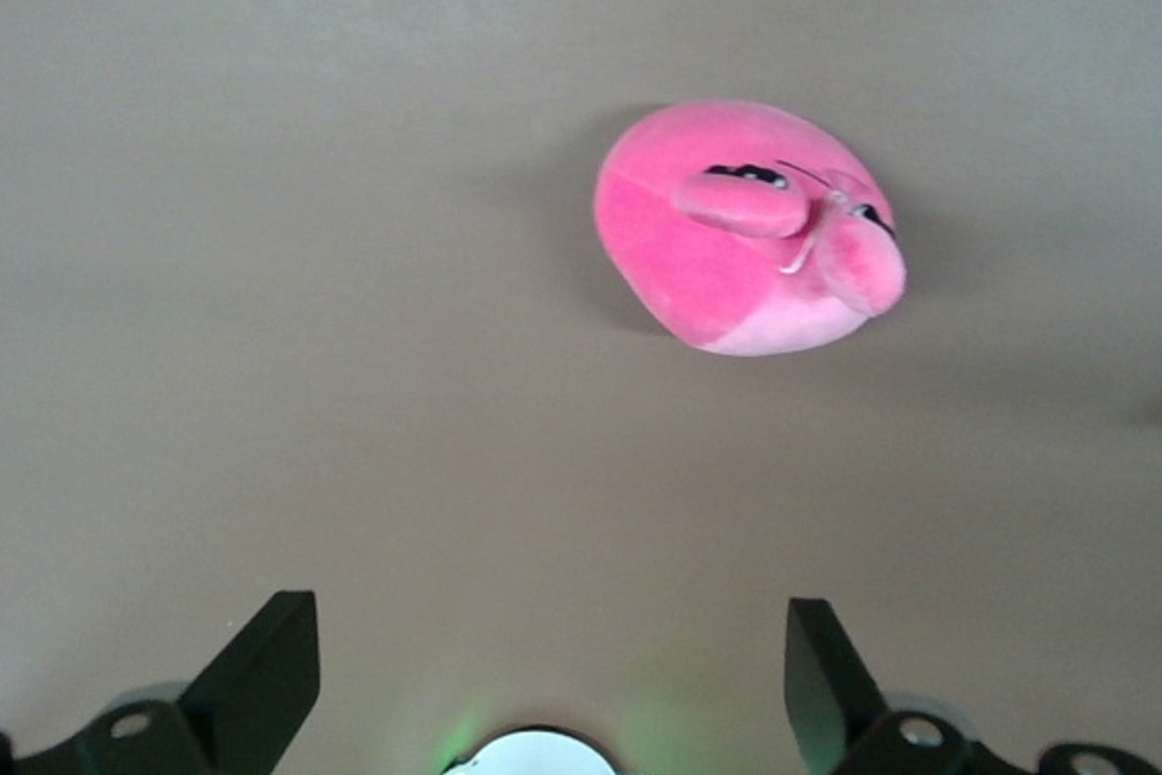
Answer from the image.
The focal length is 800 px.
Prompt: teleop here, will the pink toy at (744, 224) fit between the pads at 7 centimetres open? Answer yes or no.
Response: no

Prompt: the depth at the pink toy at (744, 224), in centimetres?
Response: 36.0 centimetres

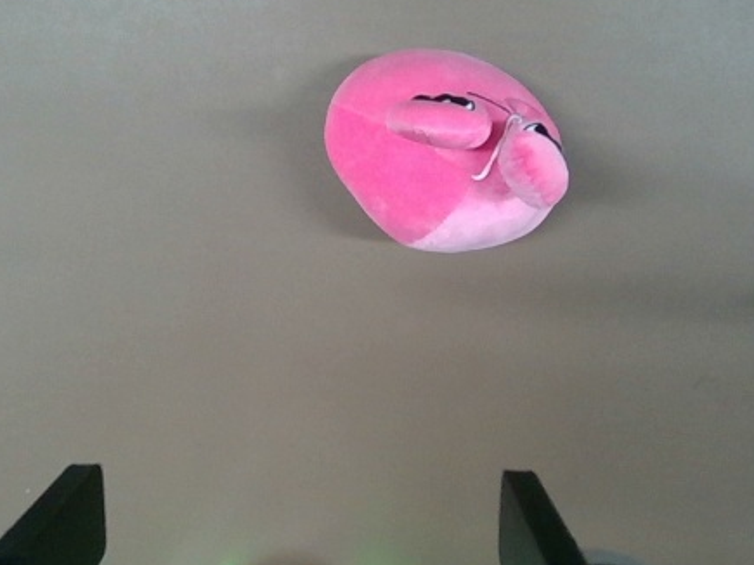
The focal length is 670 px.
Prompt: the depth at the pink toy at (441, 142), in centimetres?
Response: 39.6 centimetres

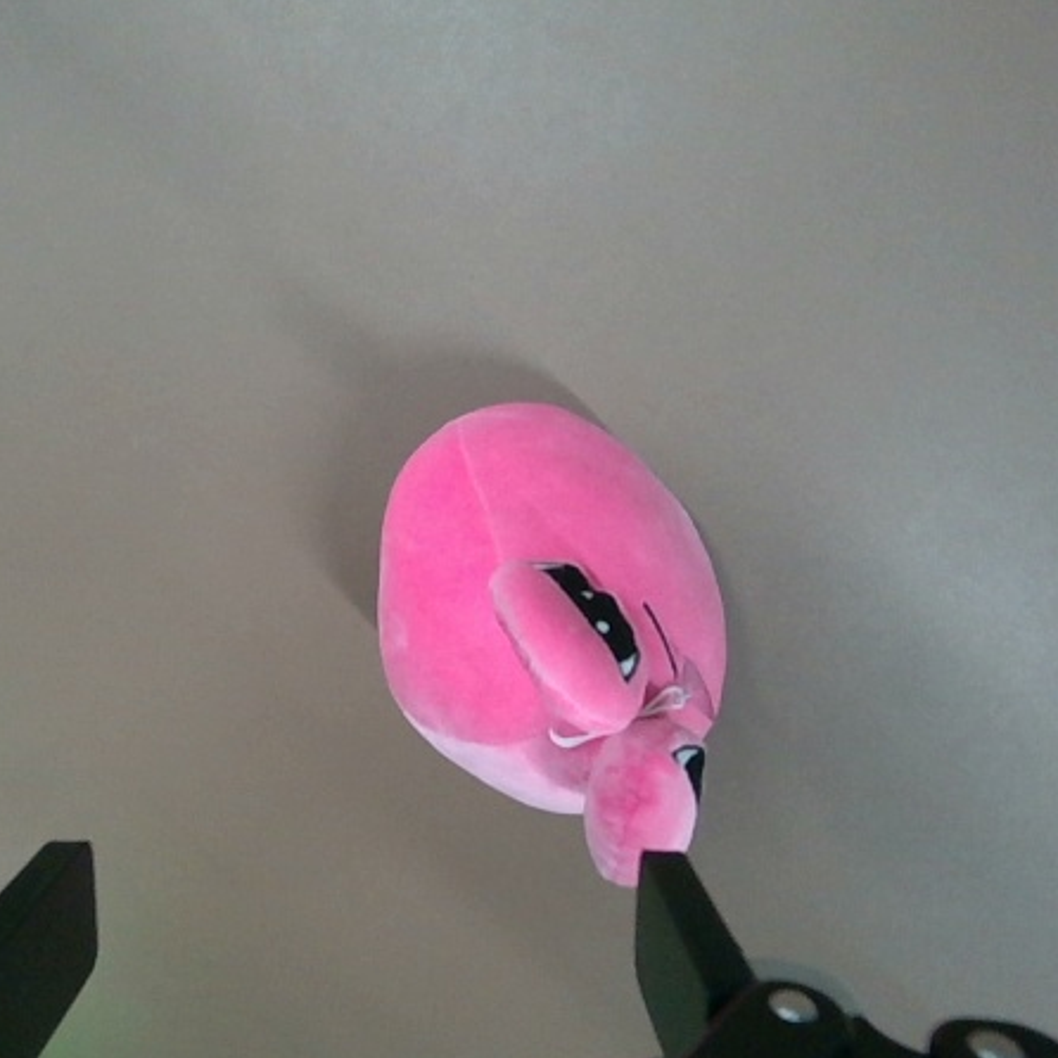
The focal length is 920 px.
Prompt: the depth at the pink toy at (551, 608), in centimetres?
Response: 28.0 centimetres

